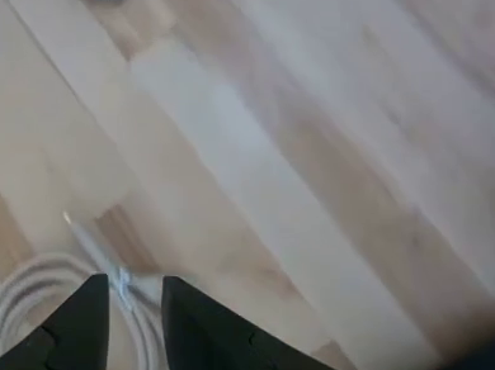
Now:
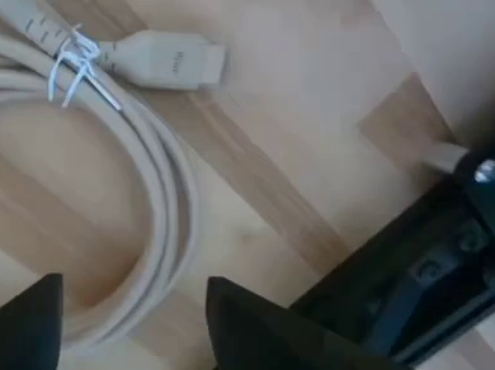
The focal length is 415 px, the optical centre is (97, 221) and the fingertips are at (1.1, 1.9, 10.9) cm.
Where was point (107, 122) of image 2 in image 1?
[128, 324]
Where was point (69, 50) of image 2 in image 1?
[115, 278]
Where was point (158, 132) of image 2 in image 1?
[152, 327]
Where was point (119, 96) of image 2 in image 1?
[133, 305]
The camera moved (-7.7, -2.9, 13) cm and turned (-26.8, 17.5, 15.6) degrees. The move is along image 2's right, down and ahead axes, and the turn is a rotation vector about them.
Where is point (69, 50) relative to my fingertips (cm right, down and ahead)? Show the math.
In image 1: (115, 278)
Lens distortion: small
With the camera's turn undone = (115, 278) rotated by (26.8, -17.5, -15.6) degrees = (-30, 89)
Parallax in x = -30 - 69 = -99 px
Pixels from centre = -30 - 97 = -127 px
Depth = (focal length × move right - pixels from centre × move ahead) / parallax = (415 × (-7.7) - (-127) × 13) / (-99) = (-3195.5 - (-1651)) / (-99) = -1544.5 / (-99) = 15.6 cm
Right of the camera = (x - centre x) × depth / focal length = (69 - 97) × 15.6 / 415 = -1.1 cm
Down from the camera = (y - centre y) × depth / focal length = (50 - 221) × 15.6 / 415 = -6.4 cm
From the fingertips = (right, down, depth) - fingertips = (-1.1, -6.4, 15.6) - (1.1, 1.9, 10.9) = (-2.2, -8.3, 4.7) cm
If I closed now, would that point be between the fingertips? no
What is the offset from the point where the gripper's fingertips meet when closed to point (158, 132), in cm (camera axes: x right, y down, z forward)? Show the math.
In image 1: (152, 327)
Lens distortion: small
With the camera's turn undone = (152, 327) rotated by (26.8, -17.5, -15.6) degrees = (23, 129)
Parallax in x = 23 - 158 = -135 px
Pixels from centre = 23 - 97 = -74 px
Depth = (focal length × move right - pixels from centre × move ahead) / parallax = (415 × (-7.7) - (-74) × 13) / (-135) = (-3195.5 - (-962)) / (-135) = -2233.5 / (-135) = 16.5 cm
Right of the camera = (x - centre x) × depth / focal length = (158 - 97) × 16.5 / 415 = 2.4 cm
Down from the camera = (y - centre y) × depth / focal length = (132 - 221) × 16.5 / 415 = -3.5 cm
From the fingertips = (right, down, depth) - fingertips = (2.4, -3.5, 16.5) - (1.1, 1.9, 10.9) = (1.3, -5.4, 5.6) cm
If I closed now, would that point be between the fingertips? no
